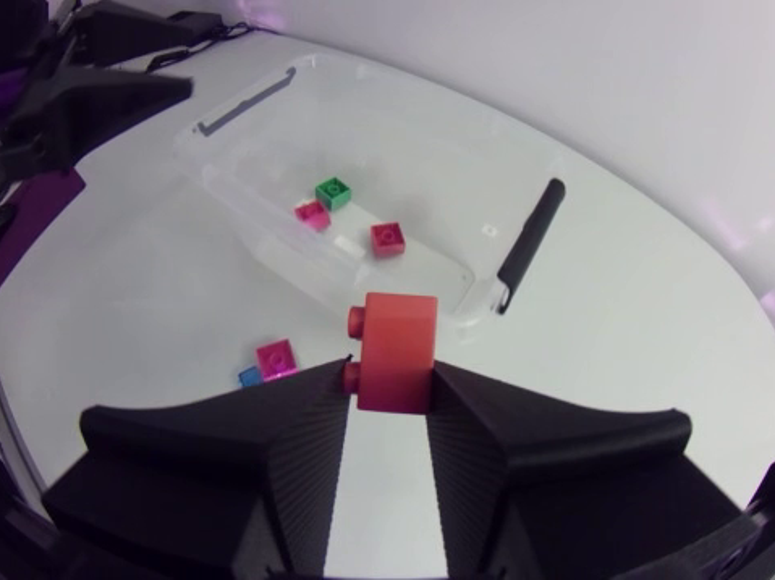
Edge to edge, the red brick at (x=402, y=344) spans 20 millimetres.
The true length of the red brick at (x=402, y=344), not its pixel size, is 34 millimetres.
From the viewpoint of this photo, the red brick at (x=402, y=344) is 101 millimetres away.
